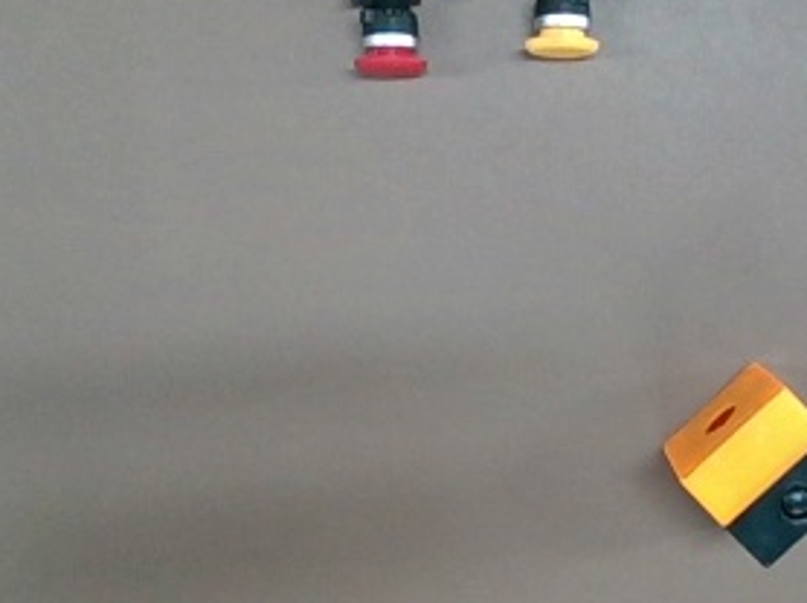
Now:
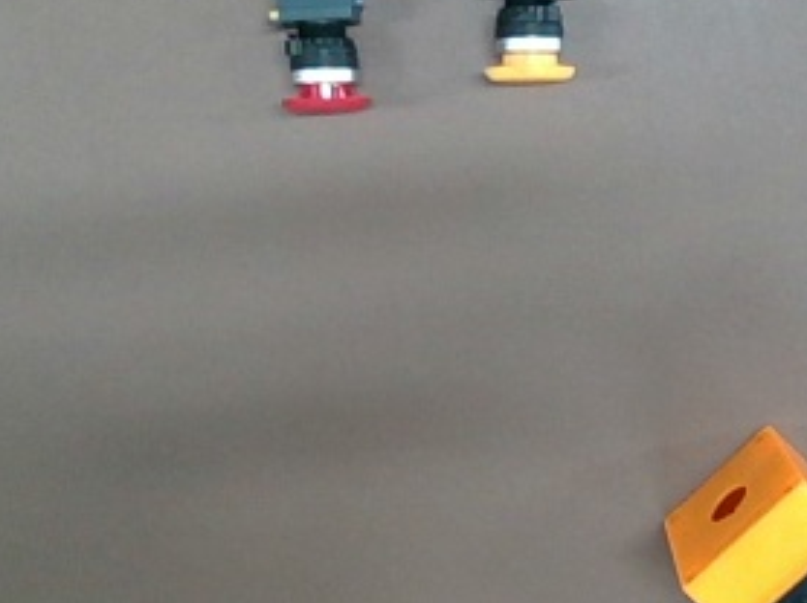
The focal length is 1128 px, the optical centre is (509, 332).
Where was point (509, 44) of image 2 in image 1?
[546, 20]
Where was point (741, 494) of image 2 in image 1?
[731, 411]
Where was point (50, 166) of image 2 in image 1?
[149, 113]
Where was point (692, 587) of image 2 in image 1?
[689, 481]
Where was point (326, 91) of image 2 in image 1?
[392, 54]
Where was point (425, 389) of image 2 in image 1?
[458, 320]
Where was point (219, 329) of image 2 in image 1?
[283, 260]
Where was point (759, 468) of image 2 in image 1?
[747, 389]
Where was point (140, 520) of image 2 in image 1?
[200, 431]
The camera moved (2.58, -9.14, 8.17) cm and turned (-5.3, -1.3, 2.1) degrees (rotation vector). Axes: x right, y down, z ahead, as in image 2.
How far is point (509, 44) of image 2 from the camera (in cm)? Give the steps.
Match in image 1: (546, 20)
Lens distortion: small
With the camera's turn undone = (546, 20) rotated by (5.3, 1.3, -2.1) degrees = (559, -98)
Disparity in y = -98 - 44 = -142 px
Pixels from centre = -98 - 332 = -430 px
Depth = (focal length × move down - pixels from centre × move ahead) / disparity = (1128 × (-9.14) - (-430) × 8.17) / (-142) = (-10309.92 - (-3513.1)) / (-142) = -6796.82 / (-142) = 47.9 cm
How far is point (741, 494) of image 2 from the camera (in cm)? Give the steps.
Match in image 1: (731, 411)
Lens distortion: small
With the camera's turn undone = (731, 411) rotated by (5.3, 1.3, -2.1) degrees = (758, 298)
Disparity in y = 298 - 494 = -196 px
Pixels from centre = 298 - 332 = -34 px
Depth = (focal length × move down - pixels from centre × move ahead) / disparity = (1128 × (-9.14) - (-34) × 8.17) / (-196) = (-10309.92 - (-277.78)) / (-196) = -10032.14 / (-196) = 51.2 cm
